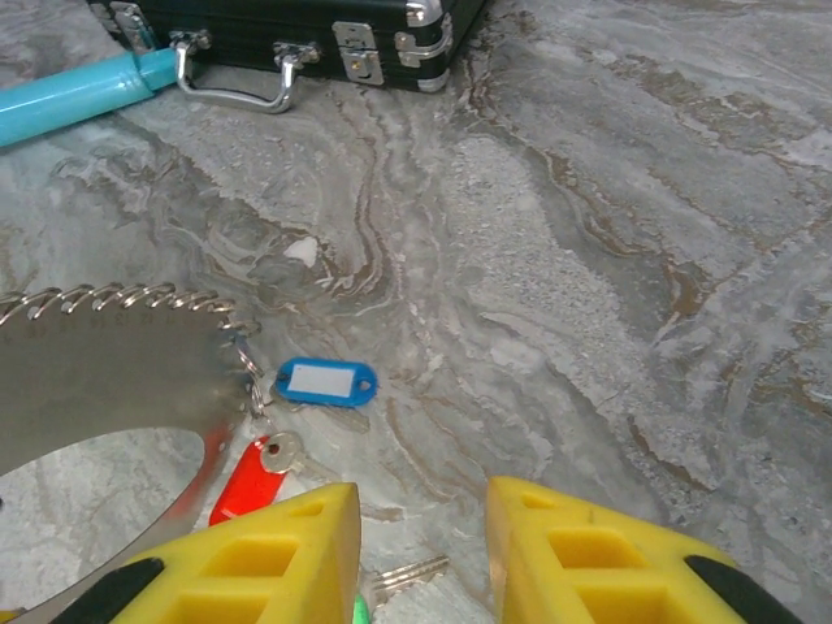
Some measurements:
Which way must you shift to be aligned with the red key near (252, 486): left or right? left
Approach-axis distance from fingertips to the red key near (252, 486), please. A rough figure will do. around 0.10 m
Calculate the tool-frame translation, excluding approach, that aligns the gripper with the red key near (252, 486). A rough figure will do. 0.07 m to the left; 0.09 m down
